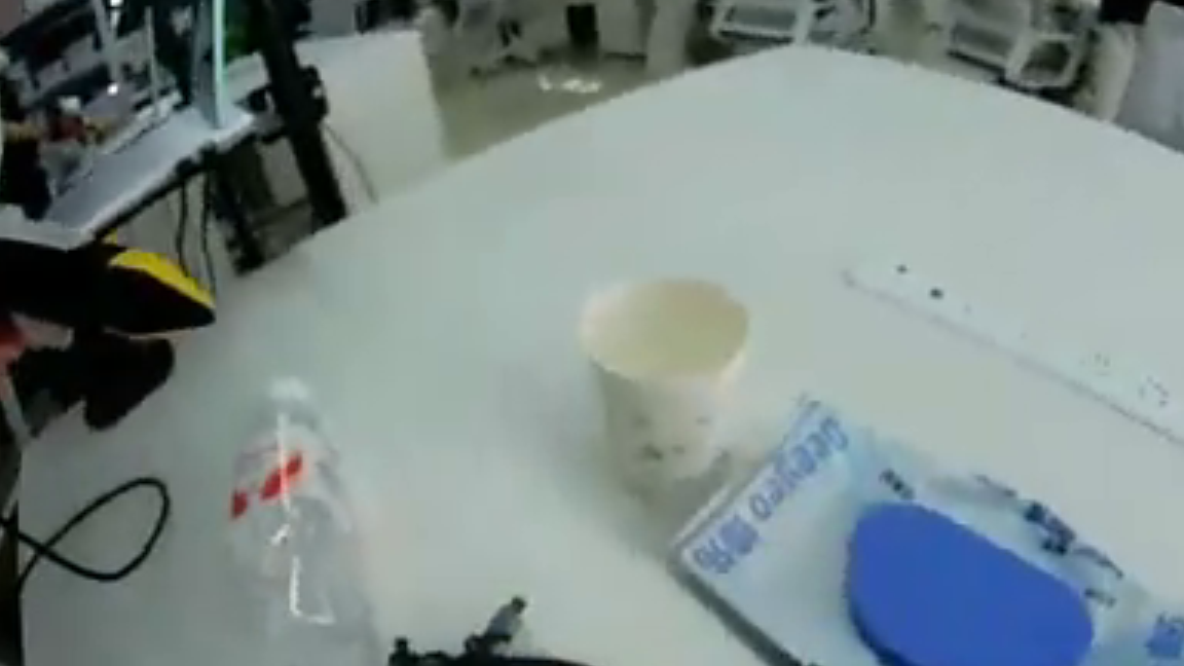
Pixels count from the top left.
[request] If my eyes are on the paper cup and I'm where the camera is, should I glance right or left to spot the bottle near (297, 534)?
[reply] Left
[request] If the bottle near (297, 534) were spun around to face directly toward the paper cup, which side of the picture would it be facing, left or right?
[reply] Right
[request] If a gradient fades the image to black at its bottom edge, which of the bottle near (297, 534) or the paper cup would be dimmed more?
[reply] The bottle
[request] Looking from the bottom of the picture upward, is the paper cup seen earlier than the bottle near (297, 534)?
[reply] No
